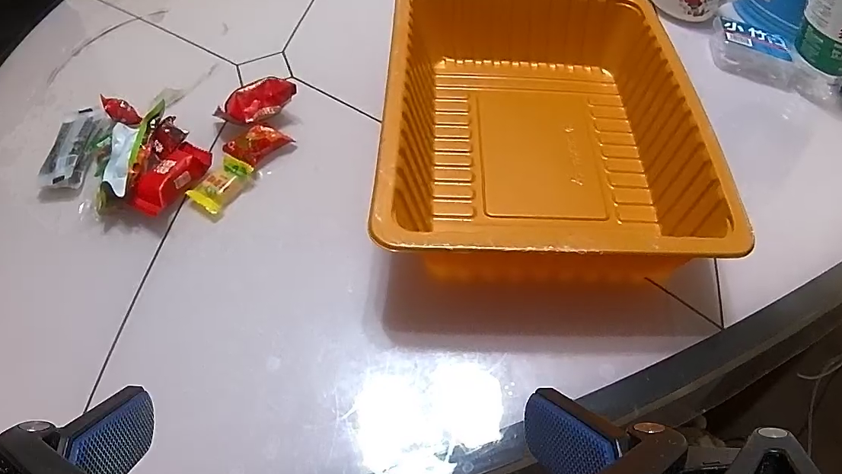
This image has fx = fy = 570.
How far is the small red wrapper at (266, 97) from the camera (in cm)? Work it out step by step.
Physical span ~ 6.3 cm
Edge pixels: (219, 116), (295, 87)
Span in the image = sqrt((295 - 219)**2 + (116 - 87)**2) = 81 px
Depth = focal length * physical span / span in the image = 570 * 6.3 / 81 = 44.3 cm
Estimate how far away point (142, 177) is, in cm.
39.9
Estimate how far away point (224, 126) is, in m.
0.460
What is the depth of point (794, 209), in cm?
33.6
